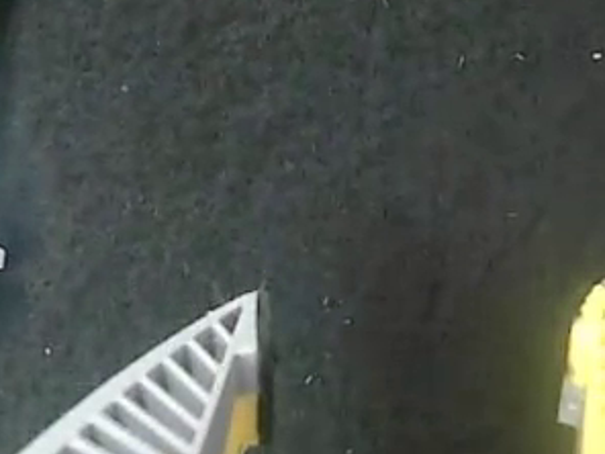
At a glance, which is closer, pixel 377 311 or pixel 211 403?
pixel 211 403

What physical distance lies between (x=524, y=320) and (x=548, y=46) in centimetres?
5.3

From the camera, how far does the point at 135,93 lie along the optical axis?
0.572ft

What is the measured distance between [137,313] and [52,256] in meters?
0.019

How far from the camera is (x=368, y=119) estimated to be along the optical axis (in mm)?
172

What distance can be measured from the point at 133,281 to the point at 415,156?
5.6cm

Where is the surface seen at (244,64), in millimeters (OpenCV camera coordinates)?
(-11, -31, 175)

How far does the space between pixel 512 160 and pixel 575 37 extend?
2.8 centimetres

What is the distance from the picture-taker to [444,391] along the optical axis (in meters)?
0.162

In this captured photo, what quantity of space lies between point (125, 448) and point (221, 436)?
1.2cm

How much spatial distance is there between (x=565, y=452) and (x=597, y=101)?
0.065m

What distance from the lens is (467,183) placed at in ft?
0.556

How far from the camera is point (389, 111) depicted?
0.566ft

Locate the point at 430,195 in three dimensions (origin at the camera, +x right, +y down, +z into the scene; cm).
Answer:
(2.3, -0.6, 16.9)

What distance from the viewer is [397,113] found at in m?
0.172

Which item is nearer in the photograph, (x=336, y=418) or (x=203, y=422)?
(x=203, y=422)

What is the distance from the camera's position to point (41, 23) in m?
0.177

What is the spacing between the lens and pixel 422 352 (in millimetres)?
164

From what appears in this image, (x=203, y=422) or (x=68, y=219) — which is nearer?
(x=203, y=422)

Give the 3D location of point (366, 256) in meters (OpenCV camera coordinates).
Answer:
(0.012, 0.005, 0.167)

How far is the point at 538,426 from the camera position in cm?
16.1
